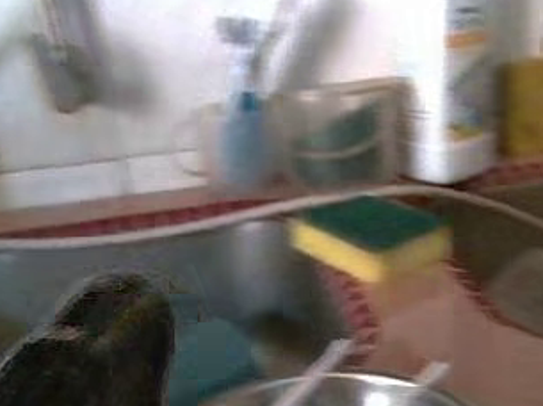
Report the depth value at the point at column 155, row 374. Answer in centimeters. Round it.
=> 10 cm
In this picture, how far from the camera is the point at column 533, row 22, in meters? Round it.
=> 0.68 m
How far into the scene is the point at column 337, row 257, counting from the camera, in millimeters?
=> 481 mm
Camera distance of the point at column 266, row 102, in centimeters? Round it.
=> 63 cm
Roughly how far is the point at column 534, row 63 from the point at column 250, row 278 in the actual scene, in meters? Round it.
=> 0.33 m
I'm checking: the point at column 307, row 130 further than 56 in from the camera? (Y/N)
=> N
